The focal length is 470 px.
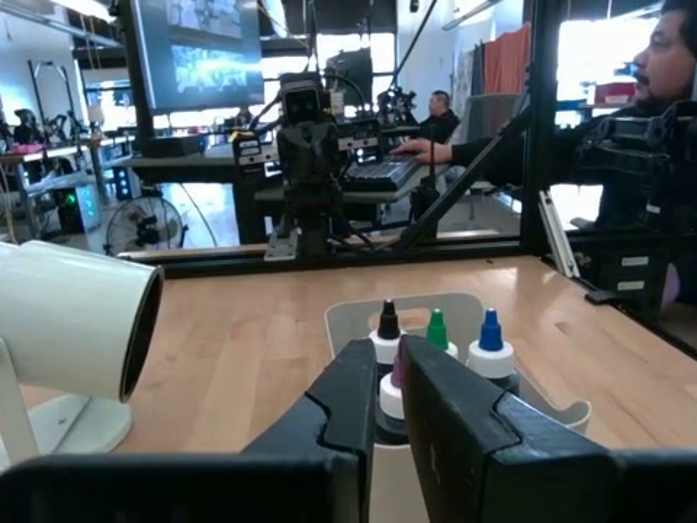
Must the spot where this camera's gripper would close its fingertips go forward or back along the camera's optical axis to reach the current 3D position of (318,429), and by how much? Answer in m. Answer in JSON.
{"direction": "back", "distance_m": 0.045}

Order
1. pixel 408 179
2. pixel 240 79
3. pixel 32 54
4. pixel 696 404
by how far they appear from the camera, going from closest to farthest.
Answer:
pixel 696 404, pixel 408 179, pixel 240 79, pixel 32 54

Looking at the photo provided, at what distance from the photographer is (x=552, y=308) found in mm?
582

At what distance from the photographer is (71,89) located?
4.119 m

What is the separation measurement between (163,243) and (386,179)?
2.649 m

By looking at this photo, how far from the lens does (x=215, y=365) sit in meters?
0.485

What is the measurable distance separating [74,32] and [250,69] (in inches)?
137.24

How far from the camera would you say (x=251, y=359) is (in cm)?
49.5

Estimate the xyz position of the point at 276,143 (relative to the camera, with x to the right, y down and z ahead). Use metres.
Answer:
(-0.096, -0.157, 0.626)

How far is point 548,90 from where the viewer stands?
2.350 feet

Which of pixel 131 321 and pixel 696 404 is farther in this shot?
pixel 696 404

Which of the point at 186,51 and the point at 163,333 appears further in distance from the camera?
the point at 186,51

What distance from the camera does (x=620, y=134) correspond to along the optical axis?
76.0 centimetres

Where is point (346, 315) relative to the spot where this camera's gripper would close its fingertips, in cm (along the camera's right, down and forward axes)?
(-1.0, 2.5, 28.6)

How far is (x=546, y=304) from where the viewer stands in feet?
1.959

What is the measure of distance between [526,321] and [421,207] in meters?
0.357

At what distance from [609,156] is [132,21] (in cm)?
106.5

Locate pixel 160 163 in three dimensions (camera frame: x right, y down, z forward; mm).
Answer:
(-491, -255, 1218)

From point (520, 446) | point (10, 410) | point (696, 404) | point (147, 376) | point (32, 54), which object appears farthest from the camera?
point (32, 54)

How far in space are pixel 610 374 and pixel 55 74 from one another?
16.519 ft

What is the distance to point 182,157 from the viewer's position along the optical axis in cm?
123.8

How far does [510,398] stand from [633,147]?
32.52 inches

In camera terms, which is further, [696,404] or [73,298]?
[696,404]

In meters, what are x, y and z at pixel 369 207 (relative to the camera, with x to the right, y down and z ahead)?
(0.047, -0.124, 1.080)

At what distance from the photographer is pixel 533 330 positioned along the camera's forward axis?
0.528 m

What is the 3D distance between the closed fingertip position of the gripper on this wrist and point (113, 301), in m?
0.271

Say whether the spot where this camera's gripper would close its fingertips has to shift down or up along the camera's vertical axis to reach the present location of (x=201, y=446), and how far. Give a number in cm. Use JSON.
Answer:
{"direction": "down", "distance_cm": 12.6}
